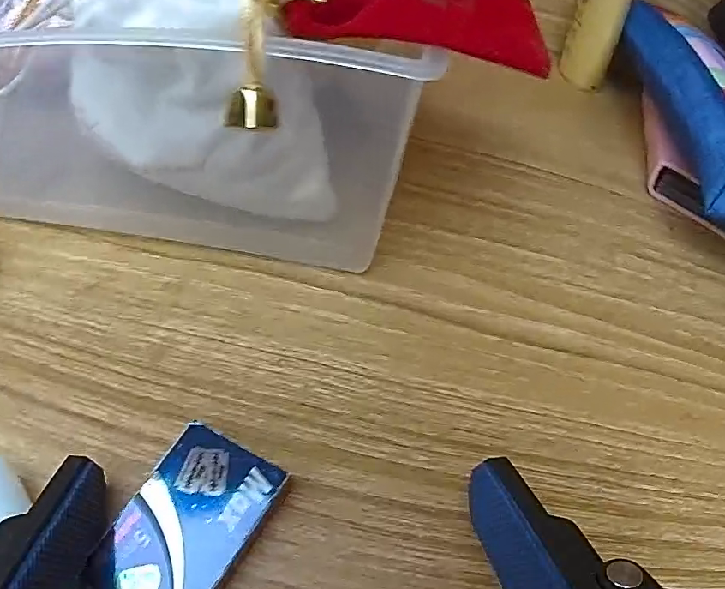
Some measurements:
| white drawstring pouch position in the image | (200,101) |
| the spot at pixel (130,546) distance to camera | 9.8 cm |
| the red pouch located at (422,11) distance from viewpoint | 11.9 cm |
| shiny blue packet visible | yes |
